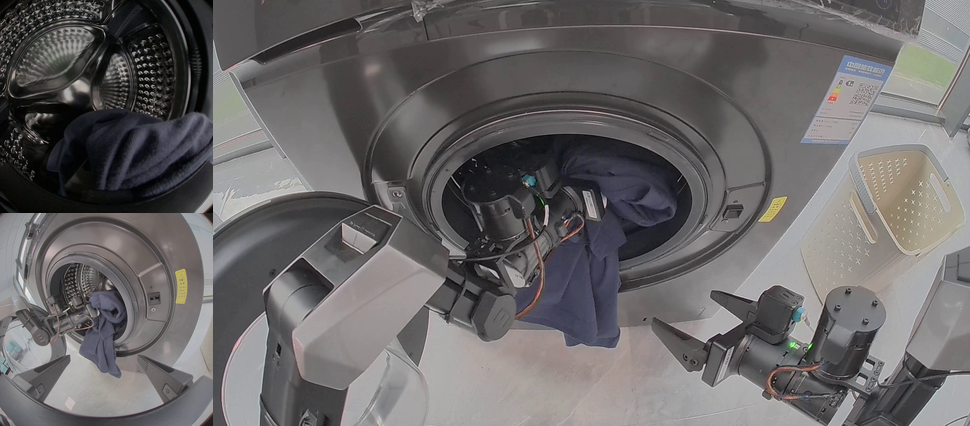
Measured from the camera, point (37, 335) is 14.9 centimeters away.
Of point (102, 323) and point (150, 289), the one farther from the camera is point (102, 323).
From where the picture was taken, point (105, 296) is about 17.9 centimeters away.
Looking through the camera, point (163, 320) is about 12.2 centimeters away.
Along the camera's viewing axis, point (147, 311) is 12.8 centimeters out.
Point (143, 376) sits 33.8 centimeters from the camera.
